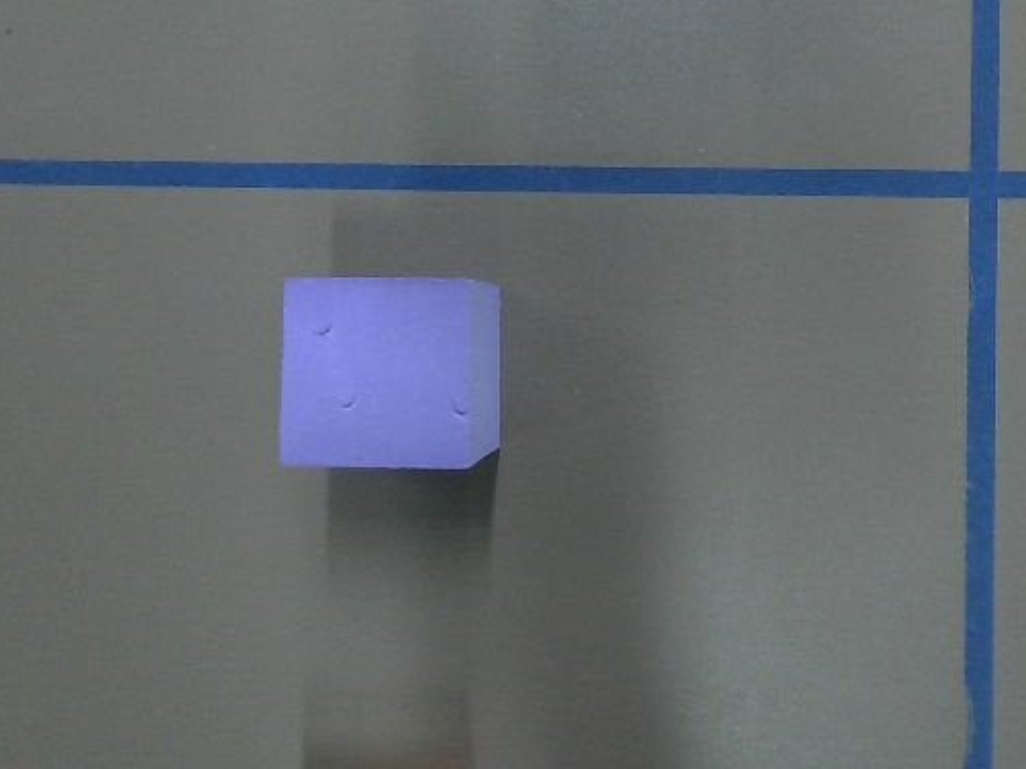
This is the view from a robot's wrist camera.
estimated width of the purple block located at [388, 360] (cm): 7.4
